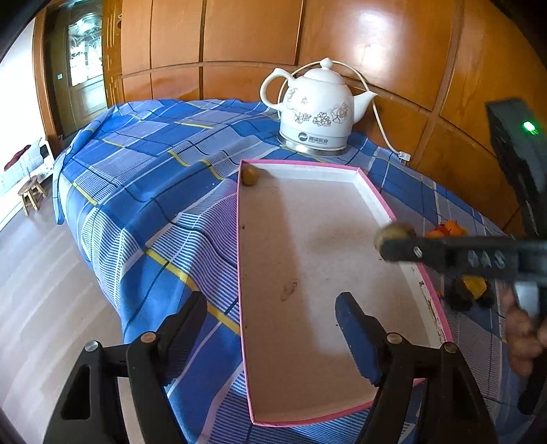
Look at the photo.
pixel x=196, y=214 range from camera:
230 mm.
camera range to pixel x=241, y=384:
131 mm.
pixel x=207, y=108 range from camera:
605 mm.
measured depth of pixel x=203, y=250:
191 mm.
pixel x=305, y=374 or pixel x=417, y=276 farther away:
Pixel x=417, y=276.
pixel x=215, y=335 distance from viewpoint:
152 mm.
